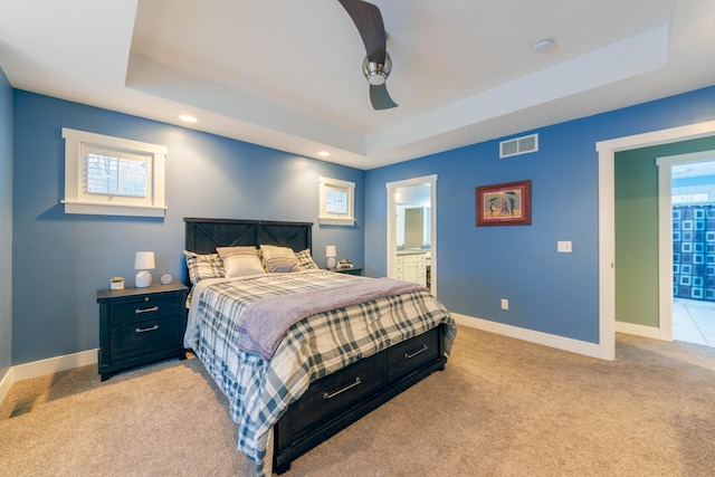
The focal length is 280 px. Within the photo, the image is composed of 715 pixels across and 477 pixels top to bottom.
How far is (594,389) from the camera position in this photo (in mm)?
2342

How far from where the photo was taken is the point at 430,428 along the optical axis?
1862 mm

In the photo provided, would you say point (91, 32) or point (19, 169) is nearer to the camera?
point (91, 32)

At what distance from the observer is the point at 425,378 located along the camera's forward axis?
2.51 meters

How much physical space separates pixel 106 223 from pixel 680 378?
5579mm

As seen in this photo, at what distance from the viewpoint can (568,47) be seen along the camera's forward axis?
2391 mm

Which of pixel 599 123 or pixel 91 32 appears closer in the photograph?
pixel 91 32

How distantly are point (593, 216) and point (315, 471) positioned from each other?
3.45m

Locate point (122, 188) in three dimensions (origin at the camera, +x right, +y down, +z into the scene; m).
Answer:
(-2.46, -0.53, 2.98)

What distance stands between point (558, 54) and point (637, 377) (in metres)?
2.94

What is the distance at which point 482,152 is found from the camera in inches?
153

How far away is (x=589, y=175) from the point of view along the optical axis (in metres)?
3.05

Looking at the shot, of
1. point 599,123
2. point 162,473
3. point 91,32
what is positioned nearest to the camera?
point 162,473

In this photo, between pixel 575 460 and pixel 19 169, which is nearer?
pixel 575 460

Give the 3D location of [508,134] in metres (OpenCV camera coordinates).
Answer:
(1.91, -1.31, 3.60)

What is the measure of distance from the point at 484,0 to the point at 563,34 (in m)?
0.83

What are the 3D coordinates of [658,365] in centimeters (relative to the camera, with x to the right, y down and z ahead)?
(291, 123, 276)

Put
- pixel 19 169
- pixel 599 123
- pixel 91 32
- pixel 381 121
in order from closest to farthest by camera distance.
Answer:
pixel 91 32 < pixel 19 169 < pixel 599 123 < pixel 381 121

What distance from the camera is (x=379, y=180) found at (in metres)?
5.21

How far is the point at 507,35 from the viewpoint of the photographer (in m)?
2.24

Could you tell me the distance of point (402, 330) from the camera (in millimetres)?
2279

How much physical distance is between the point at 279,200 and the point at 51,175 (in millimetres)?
2306

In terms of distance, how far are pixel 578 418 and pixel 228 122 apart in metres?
4.11
